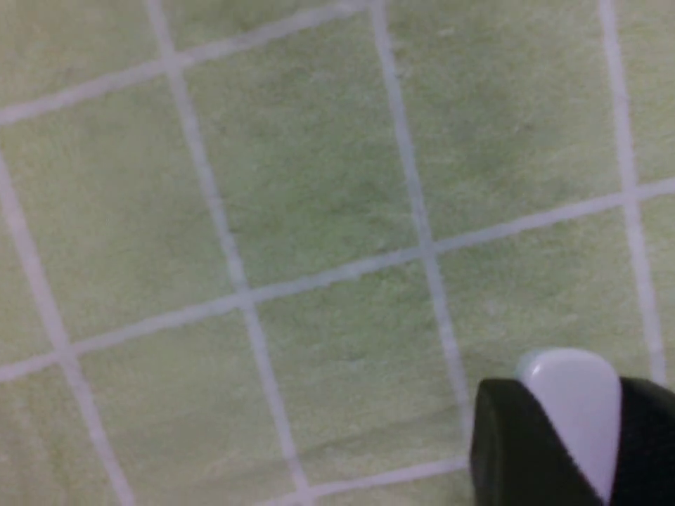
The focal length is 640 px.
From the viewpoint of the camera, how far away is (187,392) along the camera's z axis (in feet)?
0.435

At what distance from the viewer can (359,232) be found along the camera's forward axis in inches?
4.99

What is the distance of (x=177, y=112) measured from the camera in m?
0.122

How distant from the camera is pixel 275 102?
12.2cm

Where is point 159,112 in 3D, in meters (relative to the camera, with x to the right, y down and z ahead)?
(-0.034, -0.027, 0.123)

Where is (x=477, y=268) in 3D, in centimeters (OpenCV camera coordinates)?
(2.8, 0.3, 12.7)

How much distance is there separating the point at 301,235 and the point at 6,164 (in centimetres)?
6.0

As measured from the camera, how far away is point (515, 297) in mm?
128

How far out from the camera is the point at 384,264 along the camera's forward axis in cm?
12.8

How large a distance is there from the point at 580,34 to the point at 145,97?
0.082m

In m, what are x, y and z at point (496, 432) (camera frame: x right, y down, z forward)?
(0.024, 0.028, 0.099)

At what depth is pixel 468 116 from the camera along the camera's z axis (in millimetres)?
122

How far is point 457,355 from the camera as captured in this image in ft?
0.429

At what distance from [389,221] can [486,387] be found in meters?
0.036

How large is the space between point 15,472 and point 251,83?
100mm

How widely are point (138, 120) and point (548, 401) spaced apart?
0.096 metres

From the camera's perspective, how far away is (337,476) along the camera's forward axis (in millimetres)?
138

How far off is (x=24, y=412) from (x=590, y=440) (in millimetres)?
117
